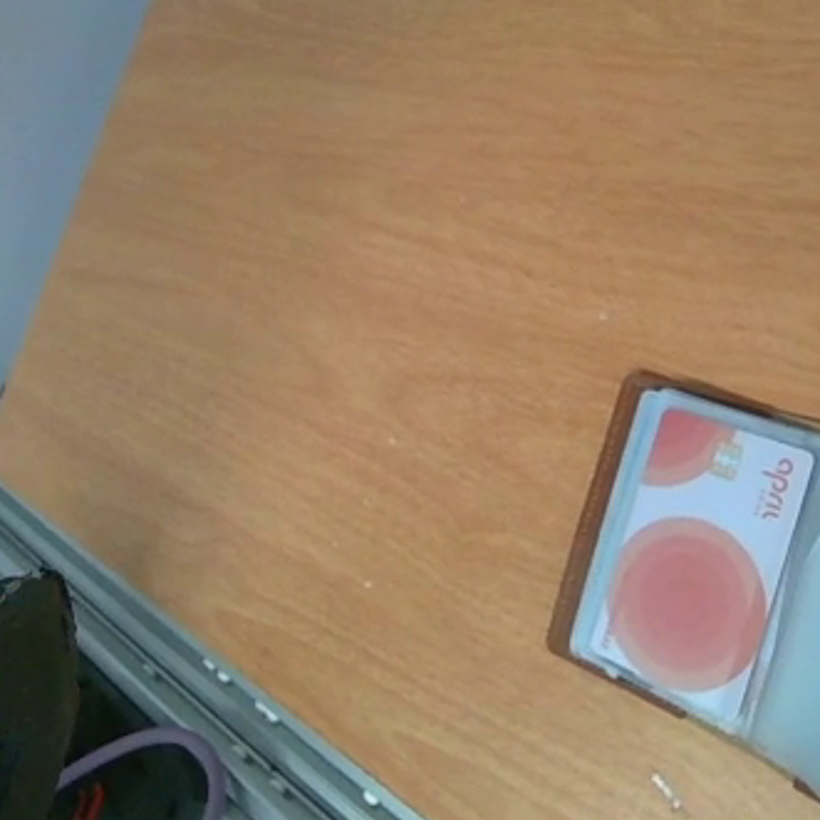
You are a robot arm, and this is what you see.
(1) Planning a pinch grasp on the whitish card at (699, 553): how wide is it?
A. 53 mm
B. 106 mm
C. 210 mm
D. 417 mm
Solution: A. 53 mm
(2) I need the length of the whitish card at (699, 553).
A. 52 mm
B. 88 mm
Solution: B. 88 mm
